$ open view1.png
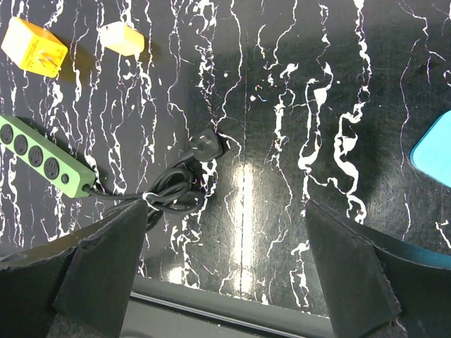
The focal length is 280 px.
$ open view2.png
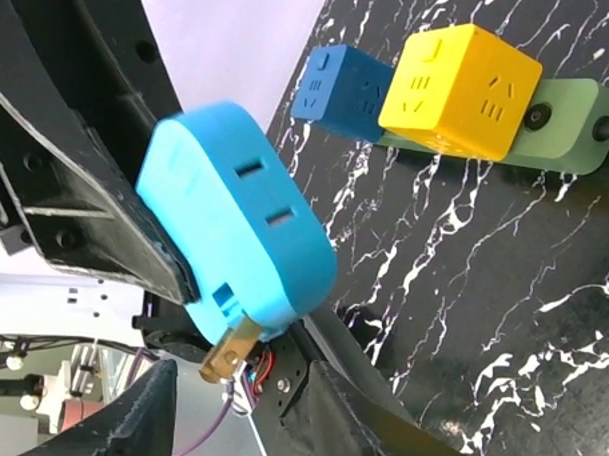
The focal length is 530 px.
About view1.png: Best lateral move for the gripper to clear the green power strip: right.
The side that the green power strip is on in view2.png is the right.
